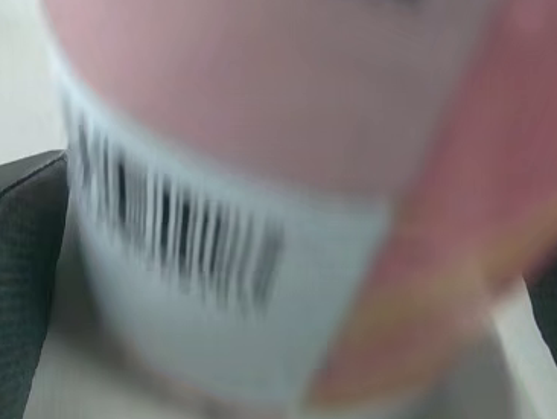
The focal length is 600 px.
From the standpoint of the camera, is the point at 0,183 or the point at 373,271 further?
the point at 0,183

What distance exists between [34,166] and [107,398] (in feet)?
0.106

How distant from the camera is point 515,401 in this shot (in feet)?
0.290

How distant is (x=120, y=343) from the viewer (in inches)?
3.25

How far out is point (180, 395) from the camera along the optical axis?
0.081 meters

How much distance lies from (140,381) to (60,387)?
1.0cm

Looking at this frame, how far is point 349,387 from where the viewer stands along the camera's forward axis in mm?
74

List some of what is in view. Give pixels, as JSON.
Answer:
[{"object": "tube", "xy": [321, 87]}]

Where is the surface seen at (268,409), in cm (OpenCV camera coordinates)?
(-0.1, 2.4, 7.7)

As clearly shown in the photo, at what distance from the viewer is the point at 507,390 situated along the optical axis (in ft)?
0.292

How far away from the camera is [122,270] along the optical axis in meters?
0.066

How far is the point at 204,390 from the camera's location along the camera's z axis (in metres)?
0.078

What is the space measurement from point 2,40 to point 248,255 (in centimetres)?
9.2

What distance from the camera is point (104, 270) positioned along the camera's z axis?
0.229ft

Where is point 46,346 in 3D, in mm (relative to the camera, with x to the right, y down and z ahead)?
(-32, 19, 82)

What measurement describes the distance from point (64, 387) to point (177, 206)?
40mm
